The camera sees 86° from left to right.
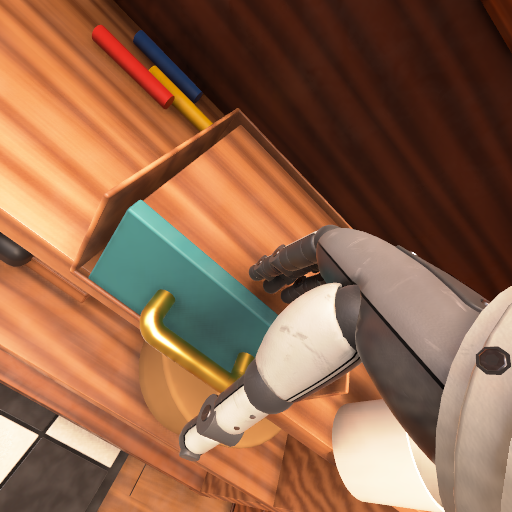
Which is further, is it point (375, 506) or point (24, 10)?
point (375, 506)

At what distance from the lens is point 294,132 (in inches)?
19.52

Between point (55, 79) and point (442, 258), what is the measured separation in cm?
68.7

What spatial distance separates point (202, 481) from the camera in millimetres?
906

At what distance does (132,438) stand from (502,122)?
1143mm

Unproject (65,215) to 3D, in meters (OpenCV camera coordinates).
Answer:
(-0.171, -0.036, 0.246)

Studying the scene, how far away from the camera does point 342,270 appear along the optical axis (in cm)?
8.5

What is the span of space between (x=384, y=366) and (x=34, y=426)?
41.19 inches

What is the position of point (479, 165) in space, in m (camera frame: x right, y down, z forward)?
(0.359, -0.146, 0.441)

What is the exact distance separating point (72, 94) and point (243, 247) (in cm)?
28.3

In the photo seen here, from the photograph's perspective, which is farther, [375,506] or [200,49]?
[375,506]

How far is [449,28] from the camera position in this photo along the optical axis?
357 mm

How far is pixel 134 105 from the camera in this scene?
370 millimetres

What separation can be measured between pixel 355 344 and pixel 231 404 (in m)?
0.05

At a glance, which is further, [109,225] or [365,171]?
[365,171]

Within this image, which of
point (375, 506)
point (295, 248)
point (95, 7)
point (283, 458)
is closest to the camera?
point (295, 248)

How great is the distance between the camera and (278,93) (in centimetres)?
46.5

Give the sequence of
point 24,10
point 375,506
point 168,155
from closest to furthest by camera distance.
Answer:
point 168,155
point 24,10
point 375,506

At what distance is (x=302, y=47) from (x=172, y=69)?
205 mm

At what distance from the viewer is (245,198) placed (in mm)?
250

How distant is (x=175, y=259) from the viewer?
180mm

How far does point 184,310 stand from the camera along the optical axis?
215 mm

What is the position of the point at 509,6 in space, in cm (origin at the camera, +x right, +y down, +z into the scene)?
(25.9, -25.5, 28.0)
